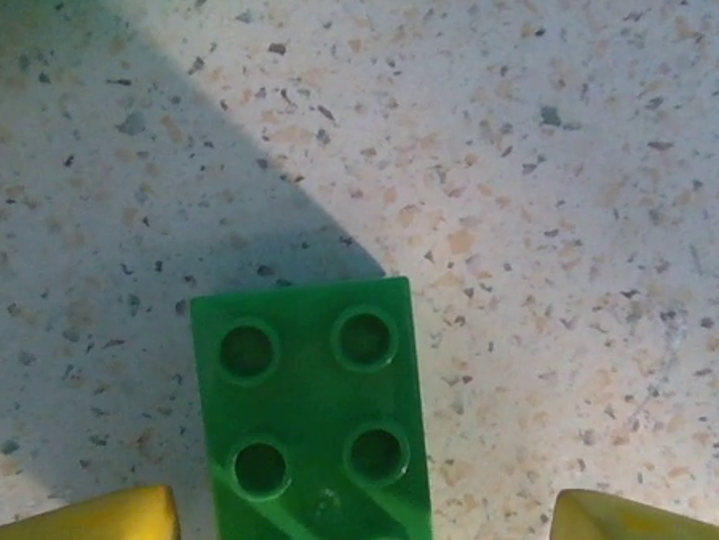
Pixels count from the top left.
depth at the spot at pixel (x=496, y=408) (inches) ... 4.3
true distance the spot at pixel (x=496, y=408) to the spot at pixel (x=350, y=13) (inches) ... 2.9
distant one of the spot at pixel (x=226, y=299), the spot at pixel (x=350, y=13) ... spot at pixel (x=350, y=13)
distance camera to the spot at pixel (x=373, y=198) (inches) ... 4.3
